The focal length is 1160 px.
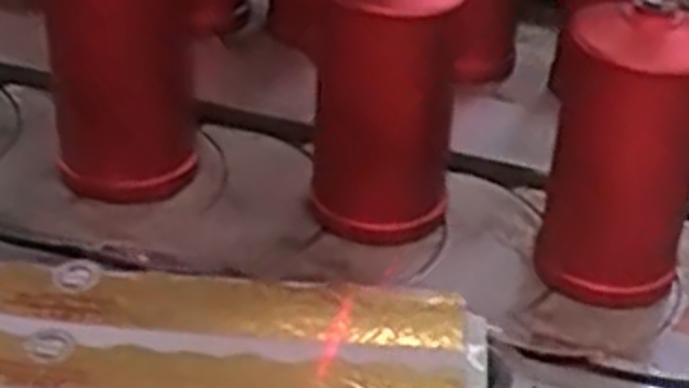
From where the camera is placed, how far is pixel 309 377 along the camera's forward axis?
1.917 feet

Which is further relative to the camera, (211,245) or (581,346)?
(211,245)

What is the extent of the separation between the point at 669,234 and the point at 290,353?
24.7 centimetres

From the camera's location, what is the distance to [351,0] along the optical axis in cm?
67.5

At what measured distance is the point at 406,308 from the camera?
61.9 cm

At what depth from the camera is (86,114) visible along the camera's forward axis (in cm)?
88.3

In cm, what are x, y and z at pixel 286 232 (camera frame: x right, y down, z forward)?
(-3.5, 2.4, 73.0)

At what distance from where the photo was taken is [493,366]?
0.58m

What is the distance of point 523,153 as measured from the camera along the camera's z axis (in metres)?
0.83

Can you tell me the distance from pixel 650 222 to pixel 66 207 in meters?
0.37

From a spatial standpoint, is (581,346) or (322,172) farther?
(322,172)

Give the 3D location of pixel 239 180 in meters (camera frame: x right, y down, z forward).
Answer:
(-0.069, -0.009, 0.785)

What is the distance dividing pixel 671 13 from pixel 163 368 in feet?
1.08

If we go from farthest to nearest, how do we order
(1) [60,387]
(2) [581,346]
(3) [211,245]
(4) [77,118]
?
(4) [77,118] → (3) [211,245] → (2) [581,346] → (1) [60,387]

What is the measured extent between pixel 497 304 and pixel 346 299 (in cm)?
12.2

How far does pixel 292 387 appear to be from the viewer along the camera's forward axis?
1.904 feet

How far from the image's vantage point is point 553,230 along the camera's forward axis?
2.248ft

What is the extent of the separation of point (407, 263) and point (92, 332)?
0.666 feet

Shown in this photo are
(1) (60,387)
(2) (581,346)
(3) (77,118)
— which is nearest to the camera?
(1) (60,387)

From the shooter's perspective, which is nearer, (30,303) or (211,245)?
(30,303)

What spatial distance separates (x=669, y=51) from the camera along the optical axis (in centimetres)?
61.3

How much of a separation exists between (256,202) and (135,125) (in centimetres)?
18.7

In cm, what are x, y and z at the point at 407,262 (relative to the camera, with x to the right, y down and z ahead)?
(4.0, 4.3, 72.5)
